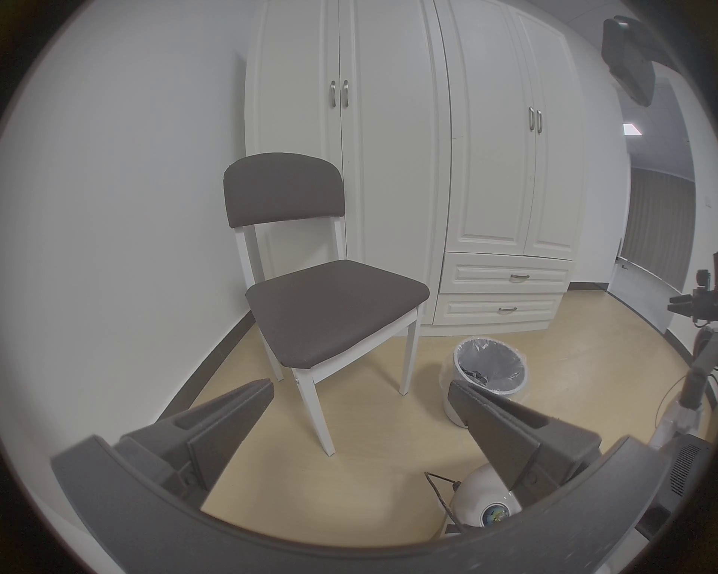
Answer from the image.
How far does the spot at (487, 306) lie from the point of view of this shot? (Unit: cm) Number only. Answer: 83.6
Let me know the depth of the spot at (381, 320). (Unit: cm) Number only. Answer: 35.8
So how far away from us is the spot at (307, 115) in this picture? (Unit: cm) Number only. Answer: 55.4
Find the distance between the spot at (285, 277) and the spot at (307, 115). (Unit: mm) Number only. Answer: 605
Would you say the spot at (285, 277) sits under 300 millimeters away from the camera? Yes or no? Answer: no
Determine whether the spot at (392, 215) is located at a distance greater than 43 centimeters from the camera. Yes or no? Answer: yes
